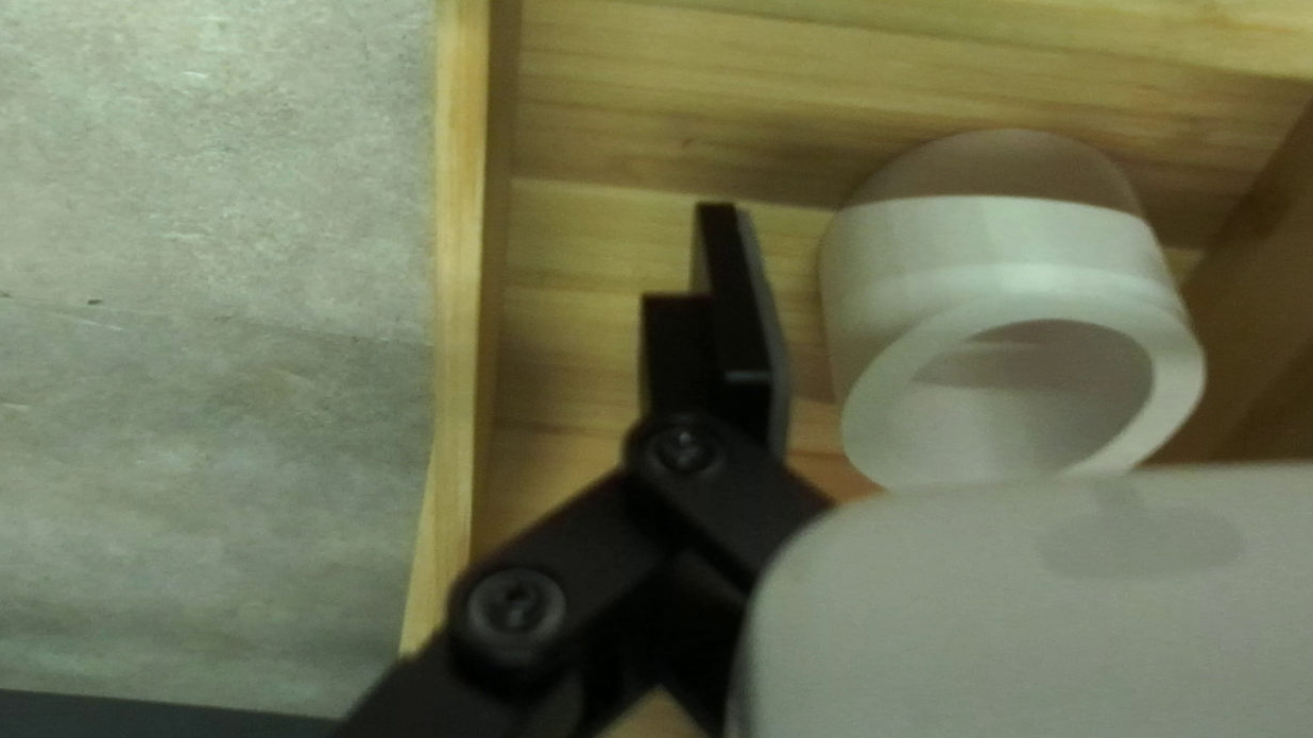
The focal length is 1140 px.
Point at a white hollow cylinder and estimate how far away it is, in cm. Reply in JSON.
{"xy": [1016, 357], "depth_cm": 22.9}
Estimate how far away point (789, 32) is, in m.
0.20
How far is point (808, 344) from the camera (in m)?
0.26
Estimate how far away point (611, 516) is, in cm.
10.6
